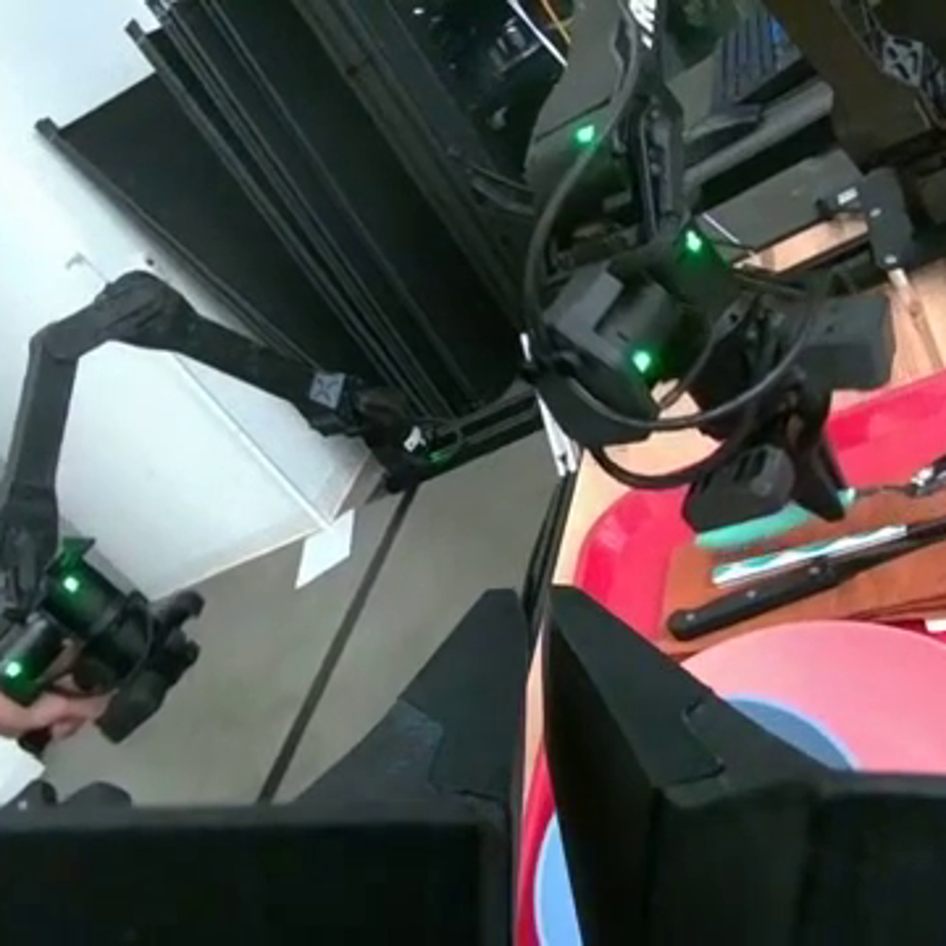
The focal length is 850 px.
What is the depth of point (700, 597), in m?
0.56
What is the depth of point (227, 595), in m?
3.46
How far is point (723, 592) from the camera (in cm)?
54.6
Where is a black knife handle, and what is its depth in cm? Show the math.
Pixel: (800, 582)
Opposite edges: (669, 630), (834, 570)
Apparent size = sqrt((834 - 669)^2 + (630 - 570)^2) = 176 px
Actual size: about 10.3 cm
Depth = focal length * actual size / apparent size = 850 * 10.3 / 176 = 49.7 cm
